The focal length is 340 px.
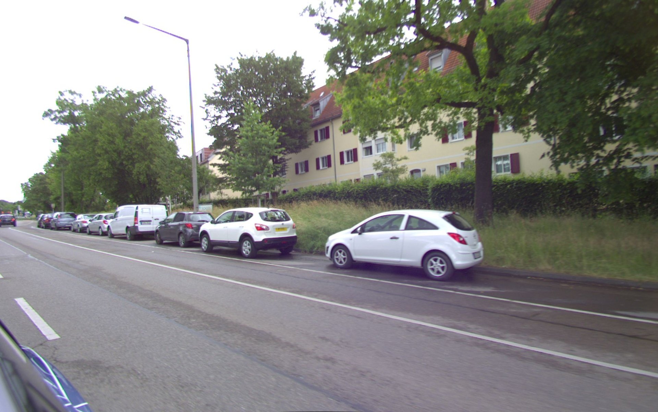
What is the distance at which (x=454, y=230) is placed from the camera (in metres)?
7.08

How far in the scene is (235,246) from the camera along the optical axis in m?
11.2

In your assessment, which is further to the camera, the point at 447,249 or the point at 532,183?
the point at 532,183

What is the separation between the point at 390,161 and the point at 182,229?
14.7 meters

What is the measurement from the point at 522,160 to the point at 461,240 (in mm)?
18428

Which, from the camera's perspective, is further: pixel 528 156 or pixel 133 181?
pixel 133 181

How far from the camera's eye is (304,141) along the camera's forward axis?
3275cm

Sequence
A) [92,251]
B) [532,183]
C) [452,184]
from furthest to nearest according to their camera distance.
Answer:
[452,184] → [532,183] → [92,251]

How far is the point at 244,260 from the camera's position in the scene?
1077 cm

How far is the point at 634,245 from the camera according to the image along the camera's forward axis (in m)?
7.93

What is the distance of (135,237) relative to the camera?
18576mm

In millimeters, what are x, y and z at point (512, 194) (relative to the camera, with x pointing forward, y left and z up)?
(16879, -9318, 501)

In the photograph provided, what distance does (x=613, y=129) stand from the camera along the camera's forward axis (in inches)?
407

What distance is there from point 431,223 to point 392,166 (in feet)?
54.5

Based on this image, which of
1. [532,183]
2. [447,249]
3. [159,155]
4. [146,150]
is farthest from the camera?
[146,150]

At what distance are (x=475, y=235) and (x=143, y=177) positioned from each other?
98.8 ft

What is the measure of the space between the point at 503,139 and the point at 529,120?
42.4 ft

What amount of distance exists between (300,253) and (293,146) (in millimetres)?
21107

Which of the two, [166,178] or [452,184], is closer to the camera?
[452,184]

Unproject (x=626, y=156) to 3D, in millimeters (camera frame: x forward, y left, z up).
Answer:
(9806, -8690, 1338)

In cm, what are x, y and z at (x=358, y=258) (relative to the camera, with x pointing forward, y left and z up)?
(830, -85, -127)

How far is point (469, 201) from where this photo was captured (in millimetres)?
18251

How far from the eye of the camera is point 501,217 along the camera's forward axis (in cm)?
1350
